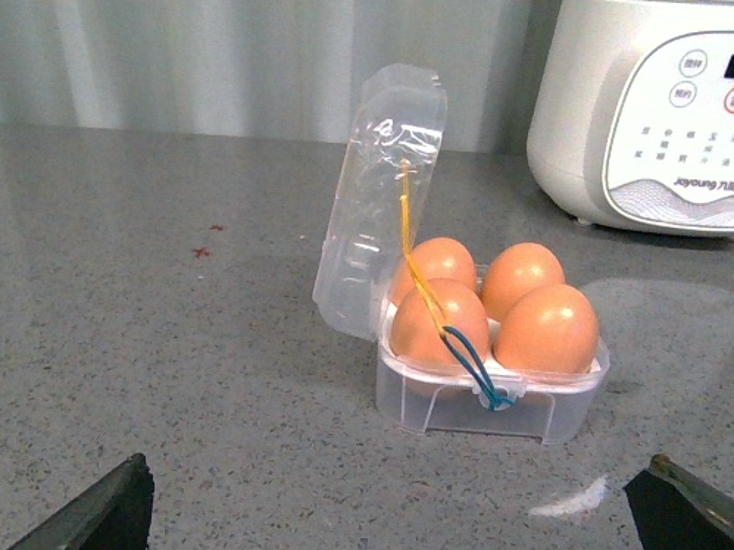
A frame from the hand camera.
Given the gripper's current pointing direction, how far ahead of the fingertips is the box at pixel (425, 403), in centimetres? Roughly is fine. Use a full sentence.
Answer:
The axial distance from the jaws to the box at pixel (425, 403) is 12 centimetres.
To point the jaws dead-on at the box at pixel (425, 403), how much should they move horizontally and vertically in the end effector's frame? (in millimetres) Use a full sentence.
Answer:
To center the box at pixel (425, 403) on the tool axis, the gripper moves 28 millimetres to the right and 71 millimetres down.
